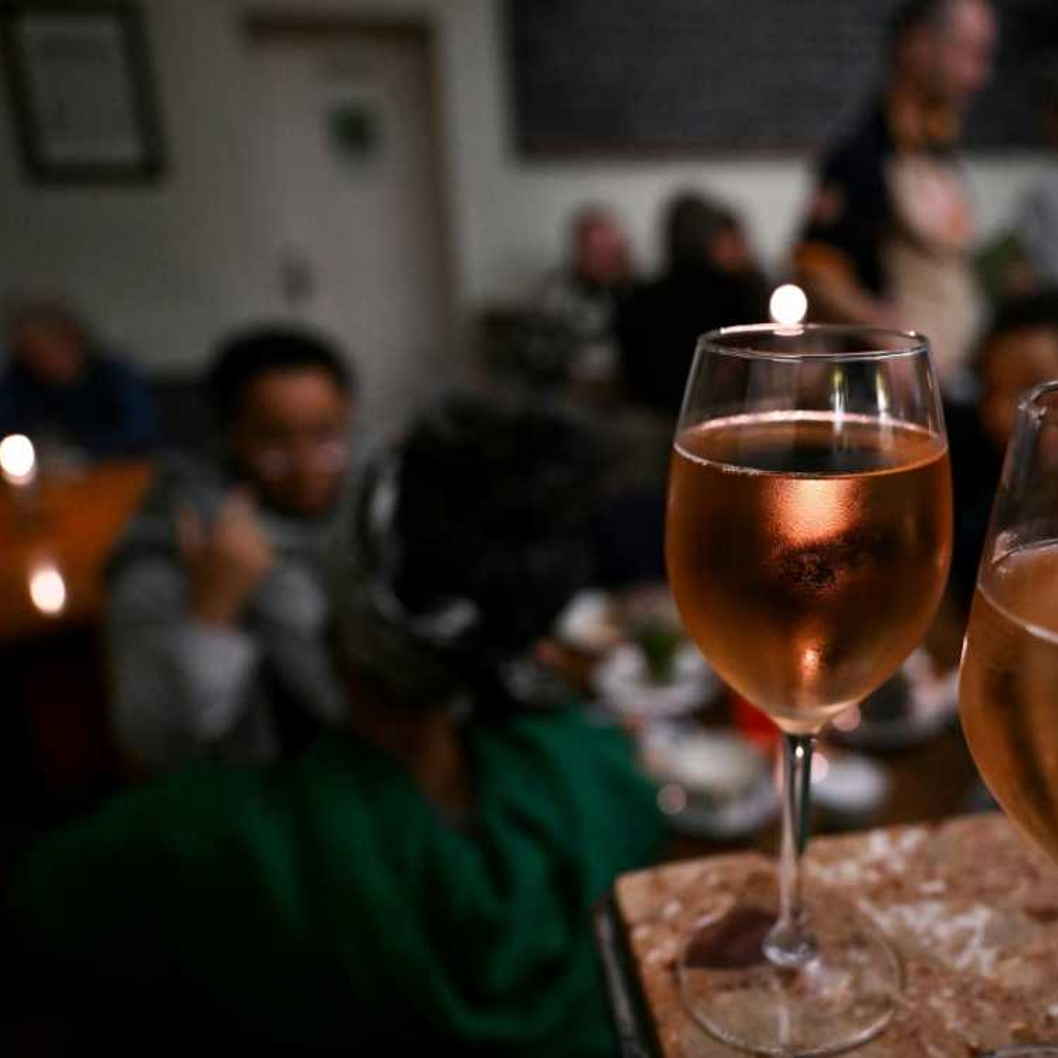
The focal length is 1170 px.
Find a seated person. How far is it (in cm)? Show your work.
Position in the image: (234, 568)
Opposite edges: (183, 762), (294, 332)
Span in the image = √((294 - 183)² + (762 - 332)²) = 444 px
True span ≈ 54.1 cm
Depth = focal length × true span / span in the image = 1170 × 54.1 / 444 = 142.6 cm
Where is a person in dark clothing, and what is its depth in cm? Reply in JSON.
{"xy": [1000, 386], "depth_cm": 150.4}
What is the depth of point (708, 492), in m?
0.426
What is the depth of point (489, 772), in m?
1.001
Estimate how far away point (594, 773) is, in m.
1.027
